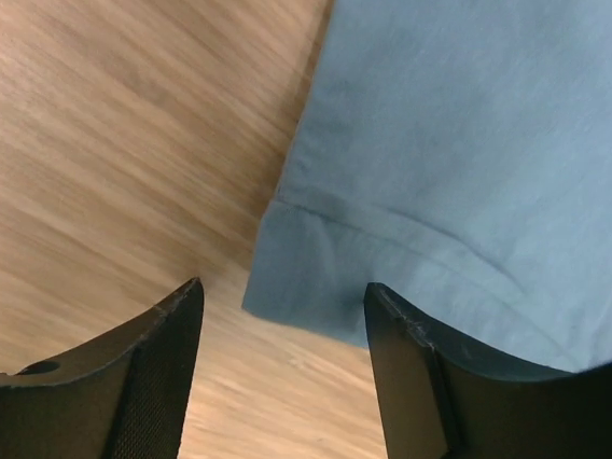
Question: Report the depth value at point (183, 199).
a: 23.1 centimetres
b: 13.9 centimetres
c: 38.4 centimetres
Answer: b: 13.9 centimetres

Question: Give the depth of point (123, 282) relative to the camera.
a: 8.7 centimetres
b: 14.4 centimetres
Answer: b: 14.4 centimetres

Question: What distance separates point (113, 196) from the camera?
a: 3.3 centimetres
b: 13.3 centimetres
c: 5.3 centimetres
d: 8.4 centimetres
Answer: b: 13.3 centimetres

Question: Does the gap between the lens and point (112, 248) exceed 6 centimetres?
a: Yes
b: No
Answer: a: Yes

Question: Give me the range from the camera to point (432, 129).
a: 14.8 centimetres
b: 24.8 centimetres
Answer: a: 14.8 centimetres

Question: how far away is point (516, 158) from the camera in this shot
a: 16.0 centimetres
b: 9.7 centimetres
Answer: a: 16.0 centimetres

